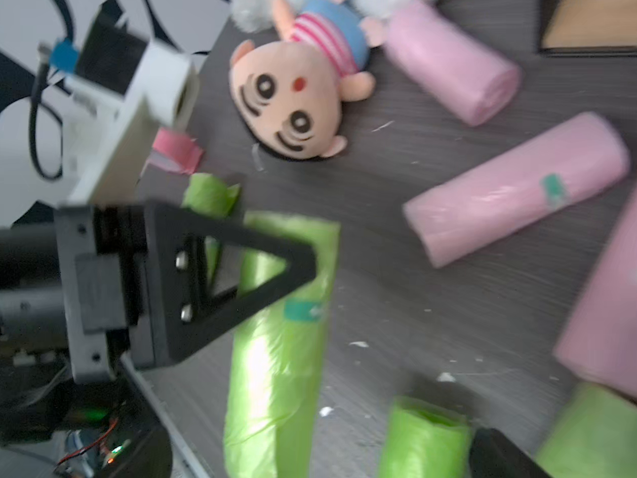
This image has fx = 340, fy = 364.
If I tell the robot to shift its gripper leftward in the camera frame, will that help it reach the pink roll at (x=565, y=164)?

No.

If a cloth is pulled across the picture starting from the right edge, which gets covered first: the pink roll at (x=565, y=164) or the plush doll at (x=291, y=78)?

The pink roll.

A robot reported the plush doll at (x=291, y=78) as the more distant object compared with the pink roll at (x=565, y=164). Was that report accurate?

Yes.

